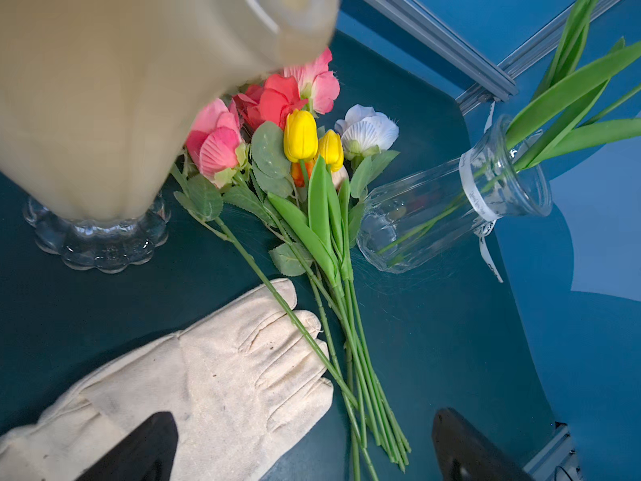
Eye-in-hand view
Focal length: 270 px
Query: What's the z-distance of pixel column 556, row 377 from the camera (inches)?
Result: 21.5
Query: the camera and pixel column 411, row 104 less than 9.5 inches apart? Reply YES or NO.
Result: NO
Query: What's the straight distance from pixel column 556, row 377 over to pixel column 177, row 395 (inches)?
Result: 27.3
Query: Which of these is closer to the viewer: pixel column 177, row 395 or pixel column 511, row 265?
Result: pixel column 177, row 395
